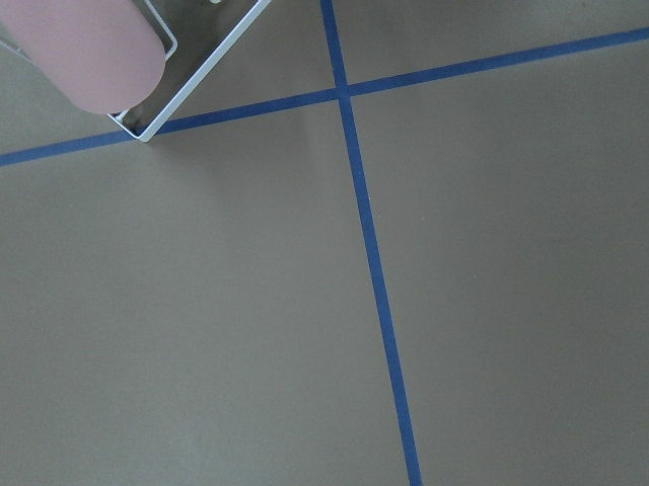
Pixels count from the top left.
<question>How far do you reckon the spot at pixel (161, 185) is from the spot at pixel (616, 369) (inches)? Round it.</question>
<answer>16 inches</answer>
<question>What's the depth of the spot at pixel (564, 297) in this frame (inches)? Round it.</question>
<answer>15 inches</answer>
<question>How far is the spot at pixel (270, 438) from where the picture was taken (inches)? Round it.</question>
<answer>15 inches</answer>
